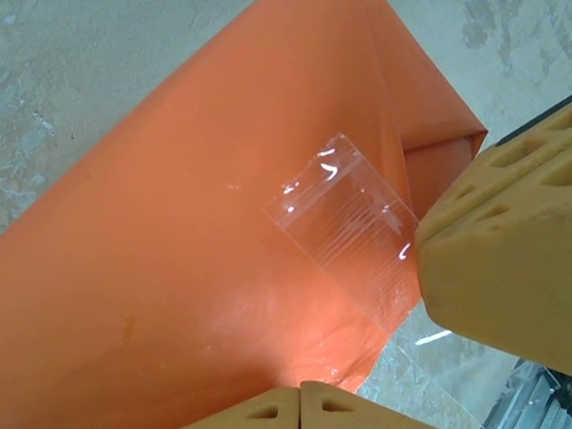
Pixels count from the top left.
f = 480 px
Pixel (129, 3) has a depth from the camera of 24 centimetres.
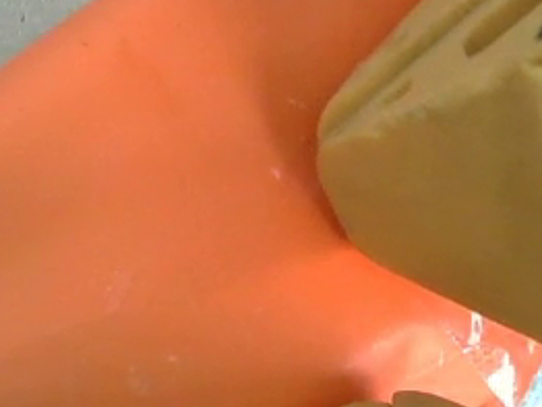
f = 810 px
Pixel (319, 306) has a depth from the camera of 9 centimetres.
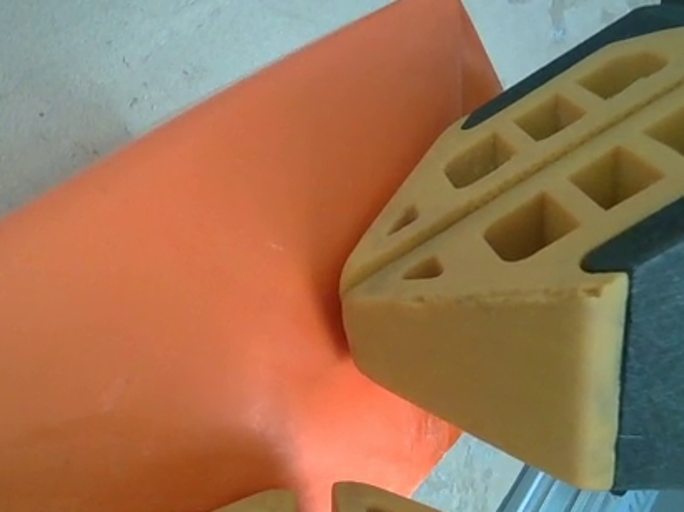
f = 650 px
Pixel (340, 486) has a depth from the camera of 9 centimetres.
